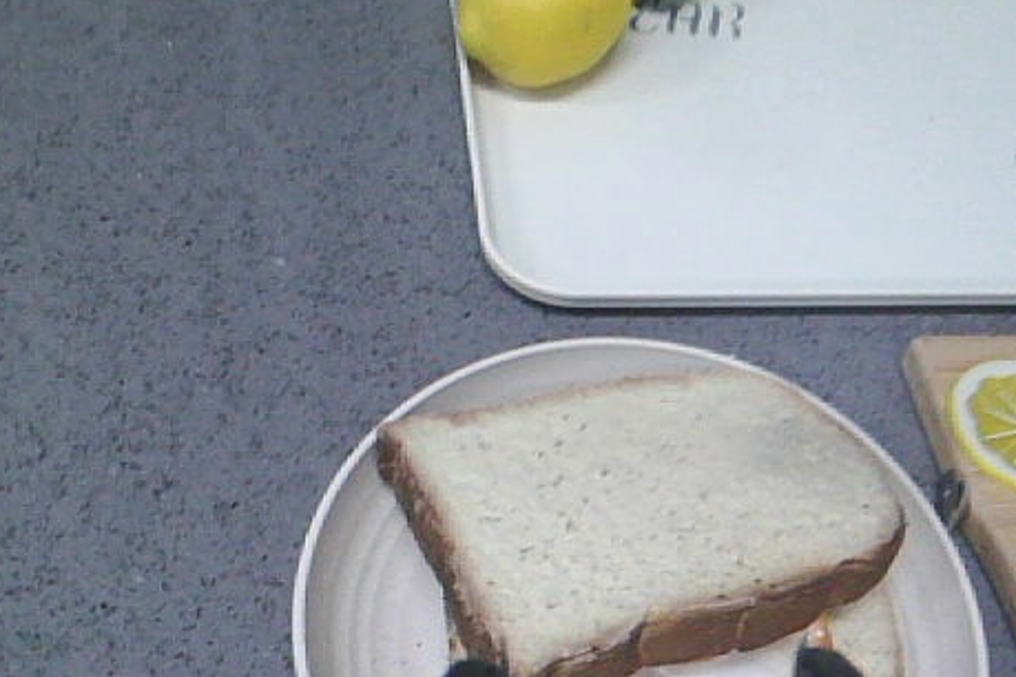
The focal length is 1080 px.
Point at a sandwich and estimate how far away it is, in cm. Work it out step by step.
Pixel: (638, 540)
Edges: (450, 621), (898, 547)
Span in the image = √((898 − 450)² + (621 − 547)²) = 454 px
Actual span ≈ 12.8 cm
Distance from the camera = focal length × actual span / span in the image = 1080 × 12.8 / 454 = 30.4 cm
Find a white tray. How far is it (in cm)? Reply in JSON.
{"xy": [771, 144], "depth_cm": 48.6}
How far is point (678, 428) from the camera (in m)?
0.340
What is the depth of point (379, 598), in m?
0.318
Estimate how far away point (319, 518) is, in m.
0.306
